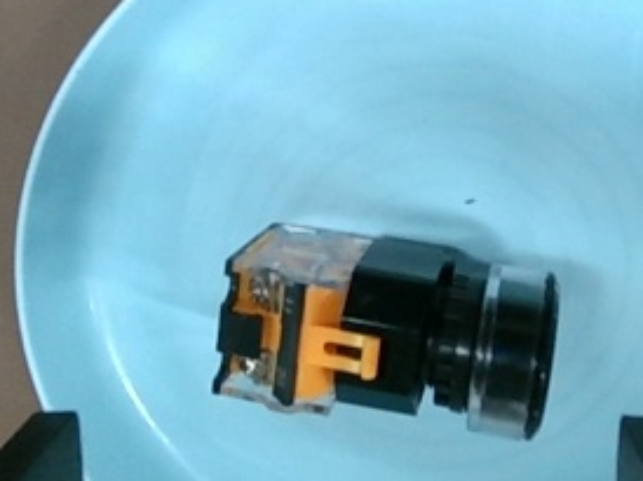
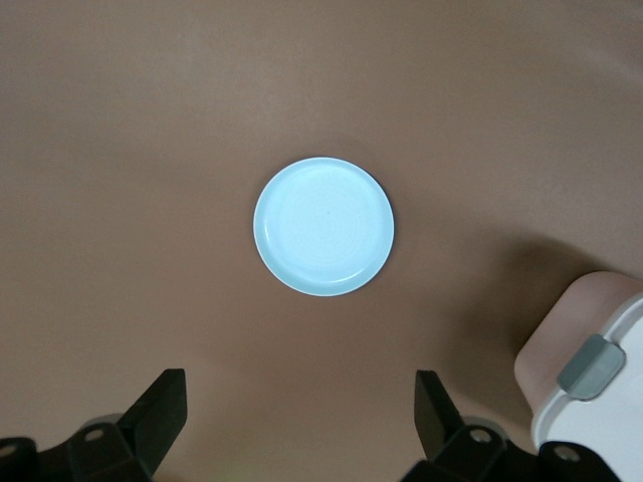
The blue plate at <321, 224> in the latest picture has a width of 18.8 cm.
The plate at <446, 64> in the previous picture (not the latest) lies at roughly 20.2 cm from the camera.
